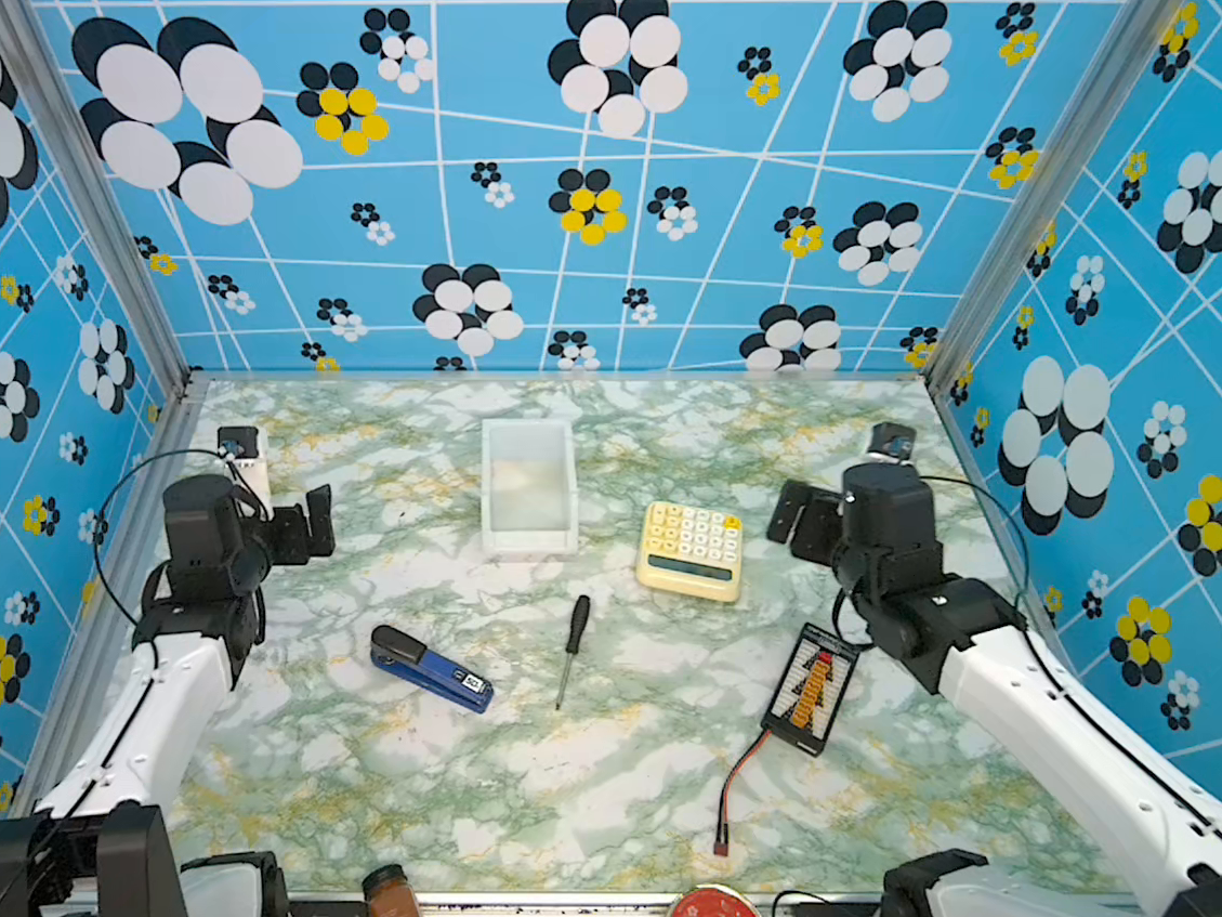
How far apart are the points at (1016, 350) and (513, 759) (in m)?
0.853
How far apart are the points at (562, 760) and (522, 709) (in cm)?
7.1
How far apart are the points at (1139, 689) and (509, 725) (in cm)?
69.6
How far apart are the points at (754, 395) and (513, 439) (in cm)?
39.9
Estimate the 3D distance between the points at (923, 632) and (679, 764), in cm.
37.4
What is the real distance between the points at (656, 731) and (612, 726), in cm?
4.9
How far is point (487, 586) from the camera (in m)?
1.002
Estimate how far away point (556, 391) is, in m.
1.210
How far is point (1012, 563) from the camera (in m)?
1.068
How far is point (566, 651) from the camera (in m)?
0.939
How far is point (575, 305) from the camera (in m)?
1.173
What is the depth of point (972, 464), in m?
1.175
